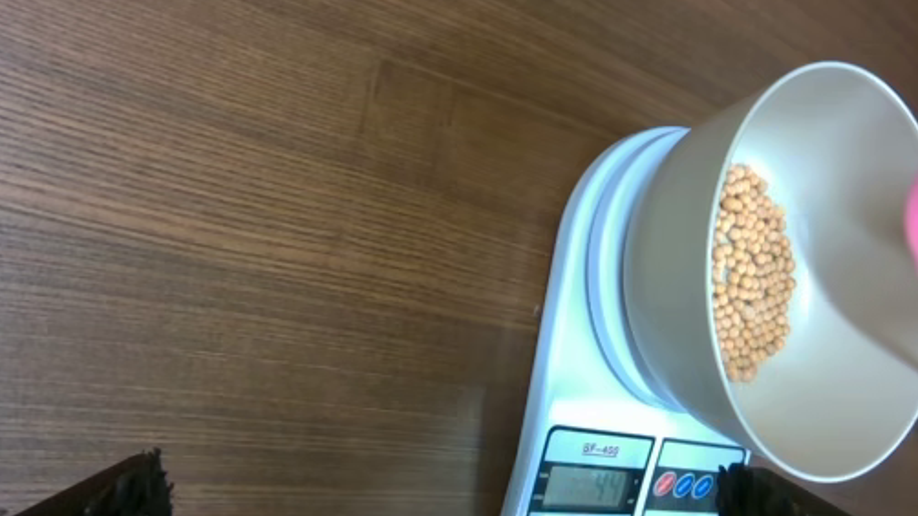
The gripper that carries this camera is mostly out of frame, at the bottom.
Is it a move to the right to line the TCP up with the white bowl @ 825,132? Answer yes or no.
Yes.
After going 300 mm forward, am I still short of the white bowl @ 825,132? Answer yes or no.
No.
